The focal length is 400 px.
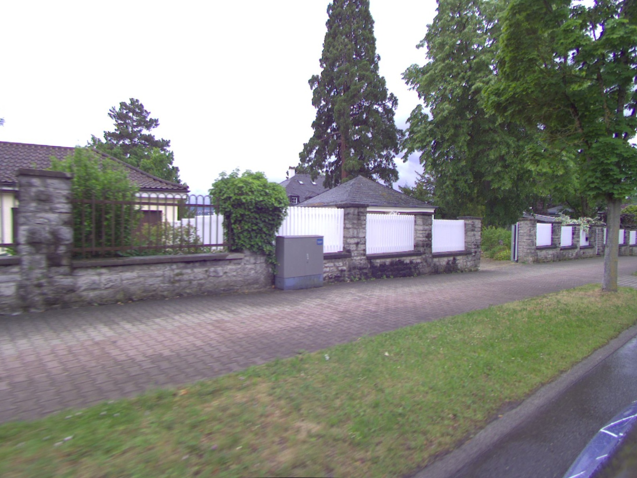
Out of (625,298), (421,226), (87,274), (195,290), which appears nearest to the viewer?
(87,274)

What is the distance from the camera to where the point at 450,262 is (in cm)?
1337

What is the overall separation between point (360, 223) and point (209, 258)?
437 centimetres

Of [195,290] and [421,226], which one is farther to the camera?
[421,226]

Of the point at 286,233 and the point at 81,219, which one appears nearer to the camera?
the point at 81,219

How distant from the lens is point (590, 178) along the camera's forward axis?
938cm

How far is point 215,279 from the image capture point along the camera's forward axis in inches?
292

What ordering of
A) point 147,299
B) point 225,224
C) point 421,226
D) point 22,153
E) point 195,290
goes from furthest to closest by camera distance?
1. point 22,153
2. point 421,226
3. point 225,224
4. point 195,290
5. point 147,299

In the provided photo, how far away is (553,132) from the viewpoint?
10.3 metres

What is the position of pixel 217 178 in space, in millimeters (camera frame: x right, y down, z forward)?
(-2130, -1235, 8213)

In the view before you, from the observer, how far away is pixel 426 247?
12.4m

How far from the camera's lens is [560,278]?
1272 centimetres

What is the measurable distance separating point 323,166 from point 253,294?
103ft

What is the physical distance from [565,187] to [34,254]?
3002cm

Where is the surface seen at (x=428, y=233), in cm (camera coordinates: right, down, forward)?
(341, -17, 1250)

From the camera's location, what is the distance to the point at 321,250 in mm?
8747

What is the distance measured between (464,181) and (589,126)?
1985 cm

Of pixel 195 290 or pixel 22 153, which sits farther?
pixel 22 153

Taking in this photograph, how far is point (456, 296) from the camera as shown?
332 inches

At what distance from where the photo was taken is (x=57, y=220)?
18.4 feet

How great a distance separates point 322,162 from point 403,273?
30048 millimetres

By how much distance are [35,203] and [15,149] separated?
502 inches

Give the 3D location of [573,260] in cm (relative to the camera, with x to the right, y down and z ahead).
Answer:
(1287, 105, 2079)
